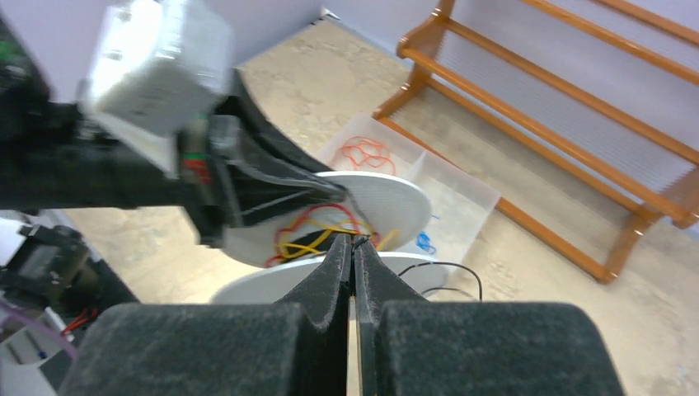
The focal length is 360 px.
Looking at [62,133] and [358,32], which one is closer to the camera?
[62,133]

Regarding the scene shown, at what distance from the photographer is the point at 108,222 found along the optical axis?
568 millimetres

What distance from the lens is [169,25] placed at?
0.384ft

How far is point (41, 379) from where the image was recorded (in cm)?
44.2

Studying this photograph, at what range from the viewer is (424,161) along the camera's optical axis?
638 mm

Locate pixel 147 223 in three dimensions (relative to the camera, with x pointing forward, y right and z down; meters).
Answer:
(0.572, -0.335, 0.032)

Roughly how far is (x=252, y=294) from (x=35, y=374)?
0.415m

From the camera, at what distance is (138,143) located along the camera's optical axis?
0.144m

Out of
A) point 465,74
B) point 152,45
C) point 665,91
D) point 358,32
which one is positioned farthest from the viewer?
point 358,32

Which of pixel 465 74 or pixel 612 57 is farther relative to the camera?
pixel 465 74

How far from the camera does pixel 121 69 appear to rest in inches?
4.64

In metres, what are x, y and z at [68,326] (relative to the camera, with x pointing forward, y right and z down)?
(0.469, -0.383, 0.162)

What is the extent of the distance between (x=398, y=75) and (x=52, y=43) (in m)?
0.623

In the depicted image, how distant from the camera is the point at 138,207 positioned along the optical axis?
208 mm

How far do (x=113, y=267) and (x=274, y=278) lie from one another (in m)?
0.428

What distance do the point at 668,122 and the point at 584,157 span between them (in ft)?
0.590

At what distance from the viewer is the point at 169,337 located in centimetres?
3.2
